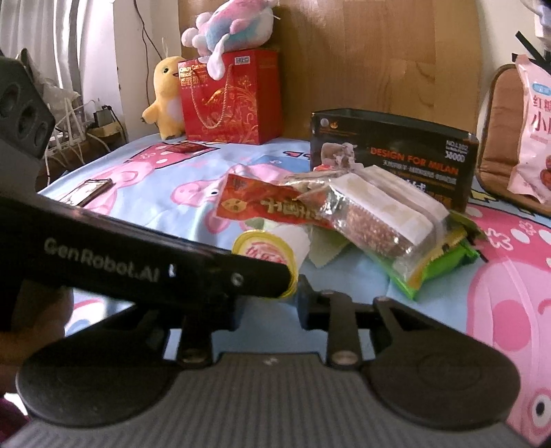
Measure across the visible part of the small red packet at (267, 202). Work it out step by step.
True size ≈ 7.6 cm
Edges: (220, 194), (315, 212)
Size in the image = √((315 − 220)² + (212 − 194)²) = 97 px
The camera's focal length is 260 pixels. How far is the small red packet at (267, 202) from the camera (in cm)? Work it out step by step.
Depth = focal length × true size / size in the image = 260 × 7.6 / 97 = 20.4 cm
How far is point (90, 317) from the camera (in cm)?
14.7
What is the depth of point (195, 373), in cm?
5.0
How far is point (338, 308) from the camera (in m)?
0.084
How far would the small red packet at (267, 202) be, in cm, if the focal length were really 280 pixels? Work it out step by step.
Depth = focal length × true size / size in the image = 280 × 7.6 / 97 = 21.9 cm
